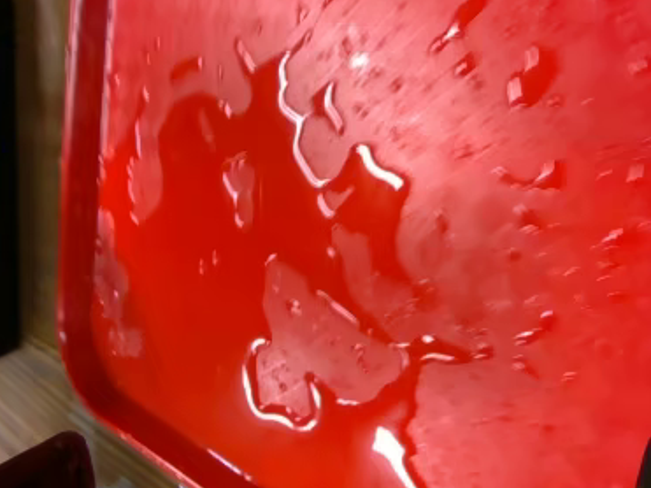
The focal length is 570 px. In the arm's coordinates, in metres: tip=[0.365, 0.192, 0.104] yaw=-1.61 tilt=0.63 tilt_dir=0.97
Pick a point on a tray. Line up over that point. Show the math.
Tray: at (497, 192)
Spot straight below the gripper: (542, 326)
Error right in the image ≈ -0.017 m
Error up in the image ≈ 0.044 m
Image right, in the arm's axes = (cos(yaw), sin(yaw)) = (cos(-1.61), sin(-1.61)) = (-0.039, -0.999)
Image up, in the arm's axes = (-sin(yaw), cos(yaw)) = (0.999, -0.039)
Move = error right * image right + error up * image up = -0.017 * (-0.039, -0.999) + 0.044 * (0.999, -0.039) = (0.045, 0.015) m
Target = tip + move = (0.365, 0.192) + (0.045, 0.015) = (0.410, 0.207) m
Distance to move = sqrt(0.045^2 + 0.015^2) = 0.047 m
Lined up already (within 0.02 m)? 0.047 >= 0.02, so no
